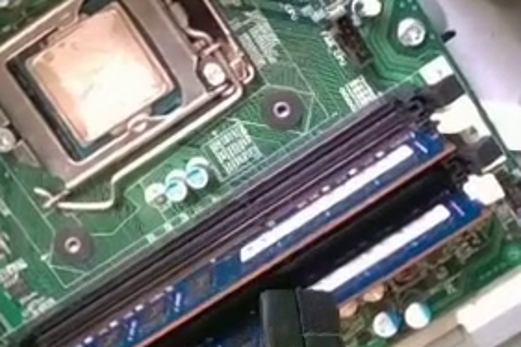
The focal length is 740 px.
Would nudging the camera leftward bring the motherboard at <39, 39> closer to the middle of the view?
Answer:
Yes
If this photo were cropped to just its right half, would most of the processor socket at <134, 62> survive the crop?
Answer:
No
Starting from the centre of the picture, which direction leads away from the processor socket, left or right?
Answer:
Right
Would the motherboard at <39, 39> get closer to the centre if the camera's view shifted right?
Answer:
No
